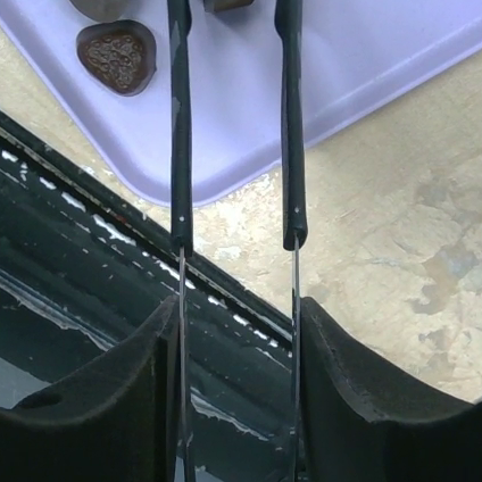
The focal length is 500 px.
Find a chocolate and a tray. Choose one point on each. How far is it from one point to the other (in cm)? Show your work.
Chocolate: pixel (115, 43), depth: about 19.6 cm
Tray: pixel (396, 25), depth: about 20.8 cm
Gap across the image: about 11.7 cm
Depth gap = 20.8 - 19.6 = 1.2 cm
Total distance = sqrt(gap across the image^2 + depth gap^2) = sqrt(11.7^2 + 1.2^2) = 11.8 cm
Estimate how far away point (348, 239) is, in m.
0.263
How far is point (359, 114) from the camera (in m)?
0.218
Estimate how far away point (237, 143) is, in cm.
23.3
